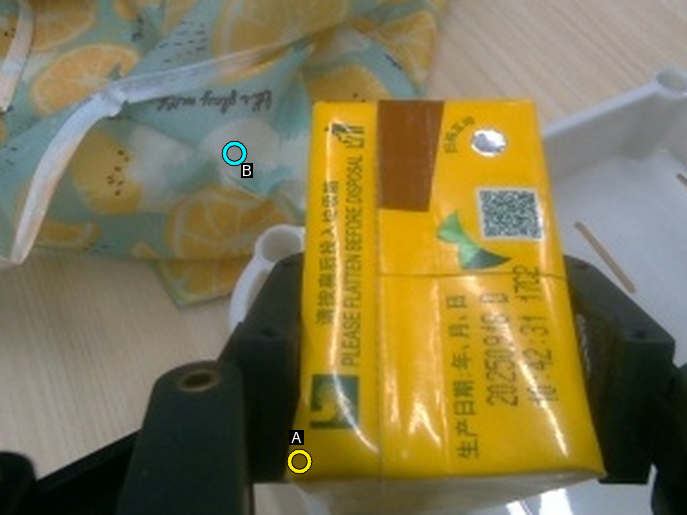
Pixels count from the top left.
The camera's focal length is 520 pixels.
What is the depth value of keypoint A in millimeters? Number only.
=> 70
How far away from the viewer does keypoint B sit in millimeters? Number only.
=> 159
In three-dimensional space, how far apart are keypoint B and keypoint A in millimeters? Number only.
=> 110
